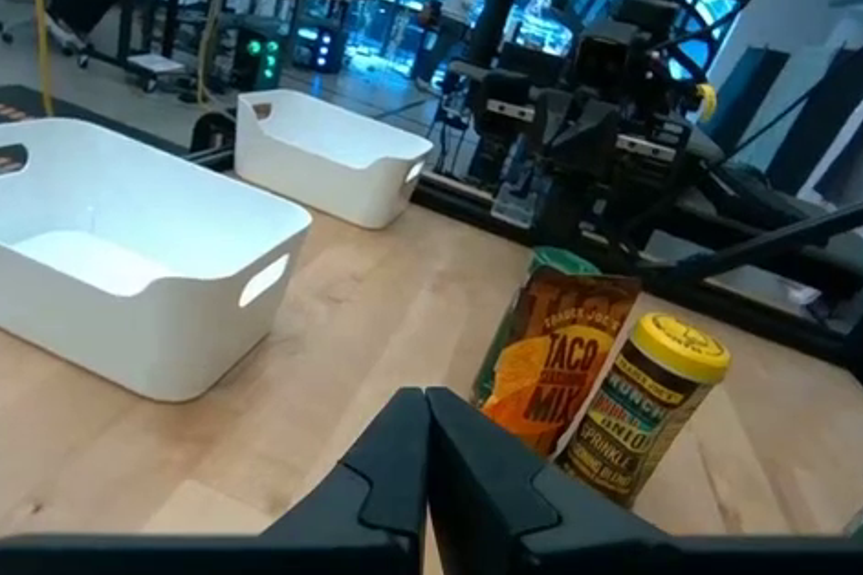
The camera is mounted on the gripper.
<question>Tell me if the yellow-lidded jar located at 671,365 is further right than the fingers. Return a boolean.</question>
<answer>True</answer>
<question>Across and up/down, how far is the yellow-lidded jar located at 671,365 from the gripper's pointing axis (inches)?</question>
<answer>5.5 in to the right / 2.5 in down.</answer>
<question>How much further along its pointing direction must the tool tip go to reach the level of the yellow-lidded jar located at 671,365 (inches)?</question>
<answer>6.6 in.</answer>
